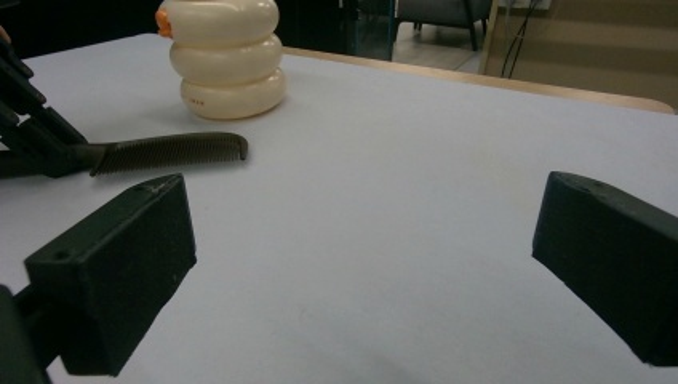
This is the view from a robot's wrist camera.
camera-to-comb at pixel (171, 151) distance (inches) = 10
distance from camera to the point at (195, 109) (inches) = 13
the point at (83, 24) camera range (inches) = 43
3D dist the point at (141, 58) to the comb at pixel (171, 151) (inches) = 14
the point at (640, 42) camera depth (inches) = 44
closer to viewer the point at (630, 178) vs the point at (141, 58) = point at (630, 178)
